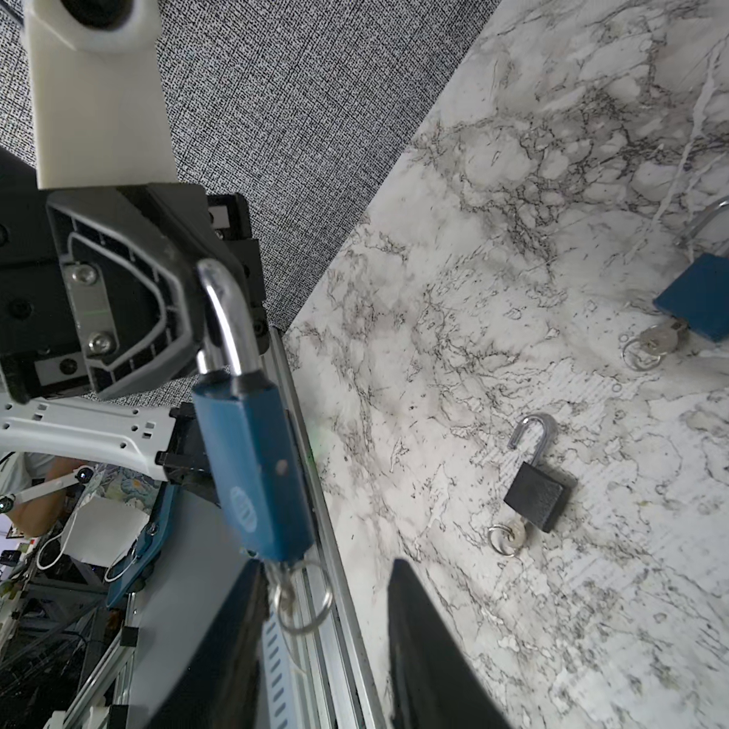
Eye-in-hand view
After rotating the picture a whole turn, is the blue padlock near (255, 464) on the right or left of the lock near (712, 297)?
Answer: Left.
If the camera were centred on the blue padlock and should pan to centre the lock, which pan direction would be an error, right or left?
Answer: Left.
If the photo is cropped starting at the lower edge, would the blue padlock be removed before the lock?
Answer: Yes.
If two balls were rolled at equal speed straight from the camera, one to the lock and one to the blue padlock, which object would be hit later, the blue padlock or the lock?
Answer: The lock.
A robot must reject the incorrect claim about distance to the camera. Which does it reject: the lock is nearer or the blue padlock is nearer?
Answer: The lock is nearer.
